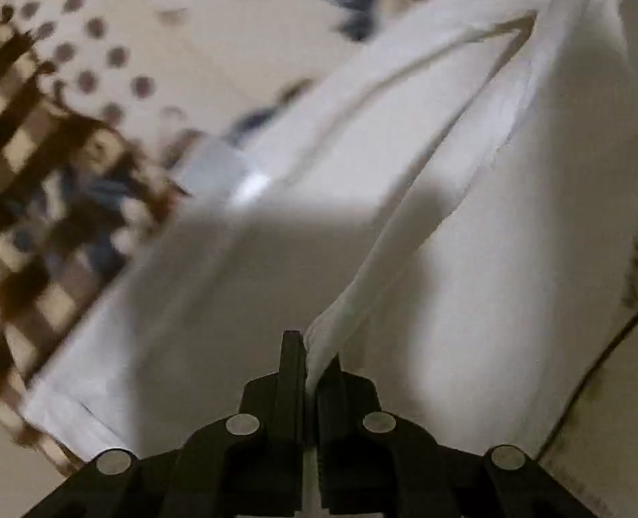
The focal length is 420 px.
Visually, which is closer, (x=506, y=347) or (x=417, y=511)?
(x=417, y=511)

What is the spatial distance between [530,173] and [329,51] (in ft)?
0.437

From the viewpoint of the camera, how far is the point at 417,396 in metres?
0.202

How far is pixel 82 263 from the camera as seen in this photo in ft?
0.529

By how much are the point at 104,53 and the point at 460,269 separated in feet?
0.687

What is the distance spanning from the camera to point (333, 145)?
0.196m

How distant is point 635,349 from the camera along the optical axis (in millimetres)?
269

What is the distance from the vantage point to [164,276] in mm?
172

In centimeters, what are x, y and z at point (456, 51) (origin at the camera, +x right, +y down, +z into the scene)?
(8.0, -11.8, 20.8)

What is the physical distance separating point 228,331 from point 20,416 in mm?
126

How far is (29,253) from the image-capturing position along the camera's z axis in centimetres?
15.2

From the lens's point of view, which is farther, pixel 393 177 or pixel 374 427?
pixel 393 177

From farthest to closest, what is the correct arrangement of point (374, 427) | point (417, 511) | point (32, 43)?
point (32, 43) > point (374, 427) > point (417, 511)

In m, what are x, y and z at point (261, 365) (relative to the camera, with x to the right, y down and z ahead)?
(-0.026, 0.049, 0.185)

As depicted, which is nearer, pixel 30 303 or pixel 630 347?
pixel 30 303

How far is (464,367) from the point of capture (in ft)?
0.688

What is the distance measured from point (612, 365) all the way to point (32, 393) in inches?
15.07

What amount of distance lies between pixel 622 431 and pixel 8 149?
1.532 ft

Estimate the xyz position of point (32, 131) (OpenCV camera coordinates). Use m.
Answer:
(-0.132, -0.057, 0.151)

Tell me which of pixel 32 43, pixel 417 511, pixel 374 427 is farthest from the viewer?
pixel 32 43

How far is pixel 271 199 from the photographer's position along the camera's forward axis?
0.614 feet

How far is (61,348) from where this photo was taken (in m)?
0.159

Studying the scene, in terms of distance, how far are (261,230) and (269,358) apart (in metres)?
0.059
